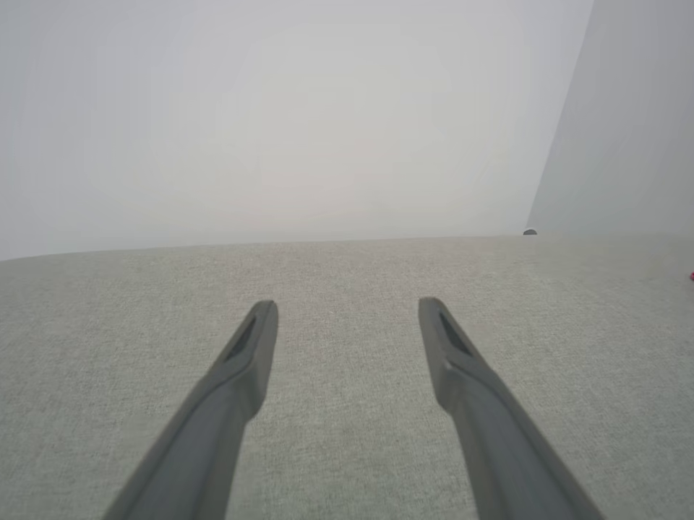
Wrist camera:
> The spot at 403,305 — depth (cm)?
31.6 cm
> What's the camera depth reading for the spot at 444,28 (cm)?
49.6 cm
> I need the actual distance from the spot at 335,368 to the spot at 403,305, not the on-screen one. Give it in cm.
9.4 cm
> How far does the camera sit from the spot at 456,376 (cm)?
7.4 cm
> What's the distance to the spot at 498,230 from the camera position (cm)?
71.6 cm
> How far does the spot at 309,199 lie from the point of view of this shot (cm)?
61.1 cm
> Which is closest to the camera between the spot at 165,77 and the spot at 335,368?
The spot at 335,368
